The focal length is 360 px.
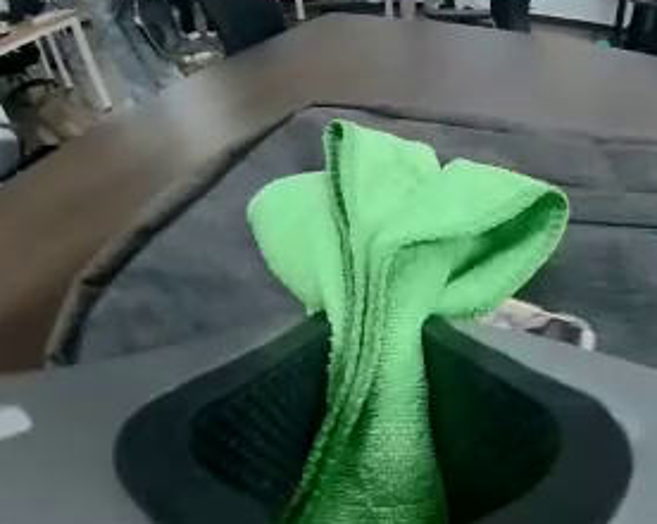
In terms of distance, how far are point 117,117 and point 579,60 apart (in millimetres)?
695

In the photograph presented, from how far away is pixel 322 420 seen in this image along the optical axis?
0.104m

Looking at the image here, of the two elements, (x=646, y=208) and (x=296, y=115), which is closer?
(x=646, y=208)

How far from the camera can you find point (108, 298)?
0.634ft

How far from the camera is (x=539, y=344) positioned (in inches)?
3.00

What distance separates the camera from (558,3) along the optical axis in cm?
210.3

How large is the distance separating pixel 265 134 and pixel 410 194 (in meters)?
0.194

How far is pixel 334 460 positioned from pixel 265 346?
45 millimetres

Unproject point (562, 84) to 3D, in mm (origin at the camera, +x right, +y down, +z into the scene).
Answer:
(297, -208, 355)

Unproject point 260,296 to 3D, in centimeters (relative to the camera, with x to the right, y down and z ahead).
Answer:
(-3.7, 1.9, 20.6)

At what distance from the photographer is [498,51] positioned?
1.440 ft

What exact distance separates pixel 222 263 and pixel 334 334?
134 millimetres

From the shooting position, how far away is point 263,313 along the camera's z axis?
19.9 cm

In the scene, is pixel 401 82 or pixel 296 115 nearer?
pixel 296 115

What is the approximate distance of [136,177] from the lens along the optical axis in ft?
1.185

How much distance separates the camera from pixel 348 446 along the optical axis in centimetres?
10.4

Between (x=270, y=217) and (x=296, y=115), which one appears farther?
(x=296, y=115)
